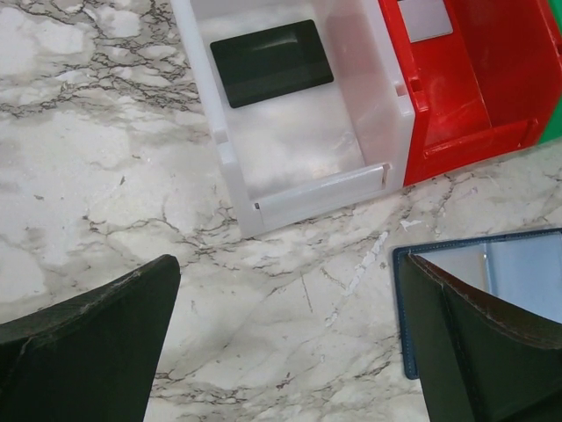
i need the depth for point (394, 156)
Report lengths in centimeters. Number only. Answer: 24.8
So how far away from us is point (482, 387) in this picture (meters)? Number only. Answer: 0.079
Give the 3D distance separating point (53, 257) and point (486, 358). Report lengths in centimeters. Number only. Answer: 28.0
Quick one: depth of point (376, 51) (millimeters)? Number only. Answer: 232
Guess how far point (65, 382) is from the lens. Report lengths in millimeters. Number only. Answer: 81
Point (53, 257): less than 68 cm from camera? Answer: yes
